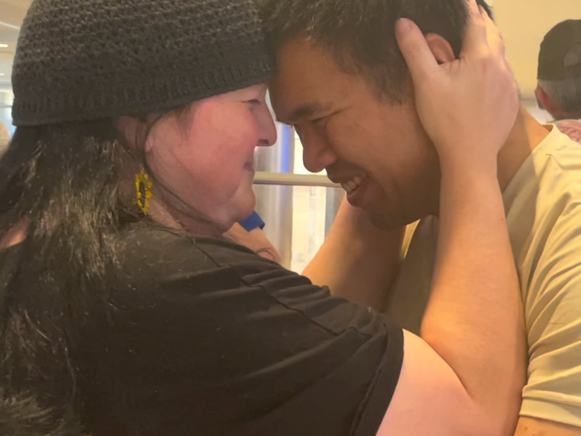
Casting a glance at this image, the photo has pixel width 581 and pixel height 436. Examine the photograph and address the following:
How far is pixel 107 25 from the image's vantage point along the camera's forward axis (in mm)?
776

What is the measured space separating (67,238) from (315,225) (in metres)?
2.33

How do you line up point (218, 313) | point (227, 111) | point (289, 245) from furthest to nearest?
point (289, 245) > point (227, 111) > point (218, 313)

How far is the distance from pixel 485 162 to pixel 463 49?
13cm

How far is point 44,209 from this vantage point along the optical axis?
776 millimetres

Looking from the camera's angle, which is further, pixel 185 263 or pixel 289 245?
pixel 289 245

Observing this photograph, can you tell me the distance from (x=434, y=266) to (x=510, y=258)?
0.21 metres

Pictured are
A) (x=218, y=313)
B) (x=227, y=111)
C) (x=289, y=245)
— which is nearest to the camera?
(x=218, y=313)

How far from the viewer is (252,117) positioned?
2.85 ft

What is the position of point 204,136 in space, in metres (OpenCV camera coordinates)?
(-0.08, -0.08, 0.83)

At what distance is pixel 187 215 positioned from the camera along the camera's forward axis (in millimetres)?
864

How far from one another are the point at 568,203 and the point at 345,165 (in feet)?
0.87

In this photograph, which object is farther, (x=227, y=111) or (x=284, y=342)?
(x=227, y=111)

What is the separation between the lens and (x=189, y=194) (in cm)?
85

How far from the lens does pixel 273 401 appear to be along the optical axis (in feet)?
2.31

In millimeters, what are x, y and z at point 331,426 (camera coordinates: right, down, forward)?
(34, 172, 712)

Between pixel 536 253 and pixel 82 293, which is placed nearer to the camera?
pixel 82 293

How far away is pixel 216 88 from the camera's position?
0.82m

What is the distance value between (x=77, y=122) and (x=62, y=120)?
0.01 meters

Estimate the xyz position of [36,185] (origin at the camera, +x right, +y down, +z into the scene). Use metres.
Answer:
(-0.23, -0.03, 0.80)

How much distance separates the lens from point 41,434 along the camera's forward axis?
752 millimetres

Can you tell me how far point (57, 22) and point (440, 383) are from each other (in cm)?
46

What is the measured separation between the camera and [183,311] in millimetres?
704
